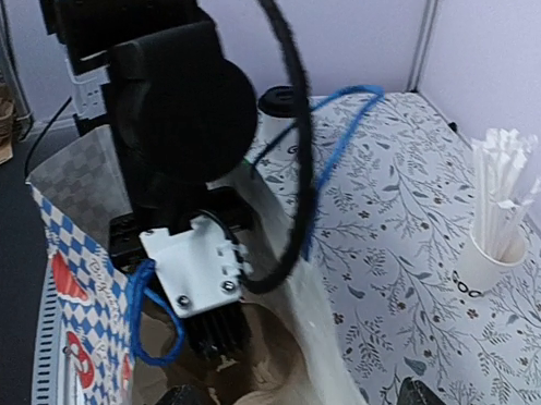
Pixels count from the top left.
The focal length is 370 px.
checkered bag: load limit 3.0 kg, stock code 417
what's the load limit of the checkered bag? 3.0 kg
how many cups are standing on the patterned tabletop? two
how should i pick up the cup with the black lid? gently by the sides, keeping it upright
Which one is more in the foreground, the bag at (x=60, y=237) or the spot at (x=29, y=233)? The bag at (x=60, y=237).
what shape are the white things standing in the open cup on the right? they're long, thin and straight like sticks.
